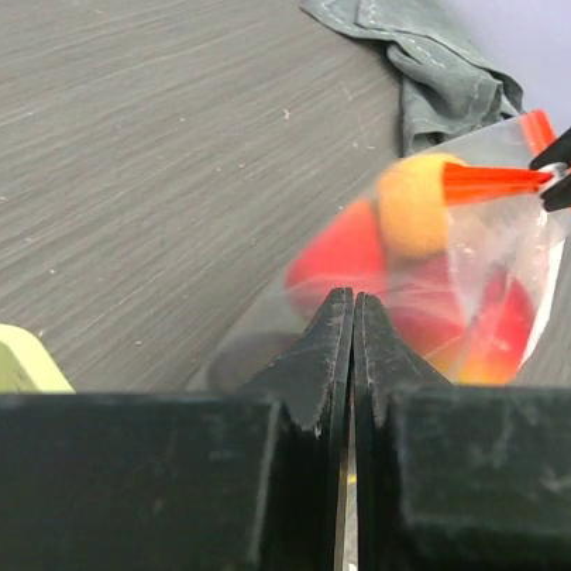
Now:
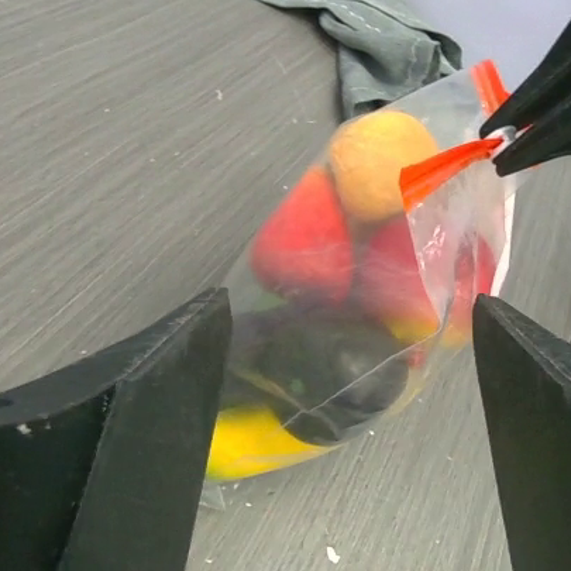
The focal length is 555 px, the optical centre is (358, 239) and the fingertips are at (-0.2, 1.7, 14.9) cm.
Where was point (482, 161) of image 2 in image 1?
[530, 195]
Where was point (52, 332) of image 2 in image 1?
[113, 320]
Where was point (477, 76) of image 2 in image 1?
[527, 125]
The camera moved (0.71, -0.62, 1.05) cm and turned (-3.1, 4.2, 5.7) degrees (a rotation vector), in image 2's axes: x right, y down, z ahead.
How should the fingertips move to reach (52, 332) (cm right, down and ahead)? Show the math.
Same point in image 1: (113, 320)
Lens distortion: small
Corrected for the turn = (113, 320) rotated by (3.1, -4.2, -5.7) degrees = (73, 318)
Disparity in x = 73 - 52 = 21 px
Pixels from centre = 73 - 358 = -285 px
Depth = (focal length * move right - pixels from centre * move ahead) / disparity = (555 * 0.71 - (-285) * 1.05) / 21 = (394.05 - (-299.25)) / 21 = 693.3 / 21 = 33.0 cm
Right of the camera ≈ -18.4 cm
Down from the camera ≈ 5.6 cm
Offset = (right, down, depth) - fingertips = (-18.4, 5.6, 33.0) - (-0.2, 1.7, 14.9) = (-18.2, 3.9, 18.1) cm
Between the fingers? no
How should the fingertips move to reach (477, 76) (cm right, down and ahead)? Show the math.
Same point in image 1: (527, 125)
Lens distortion: small
Corrected for the turn = (527, 125) rotated by (3.1, -4.2, -5.7) degrees = (472, 82)
Disparity in y = 82 - 76 = 6 px, too small to triangulate
Depth ≈ 26.8 cm
Right of the camera = (x - centre x) * depth / focal length = (477 - 358) * 26.8 / 555 = 5.7 cm
Down from the camera = (y - centre y) * depth / focal length = (76 - 239) * 26.8 / 555 = -7.9 cm
Offset = (right, down, depth) - fingertips = (5.7, -7.9, 26.8) - (-0.2, 1.7, 14.9) = (5.9, -9.6, 11.9) cm
Between the fingers? no
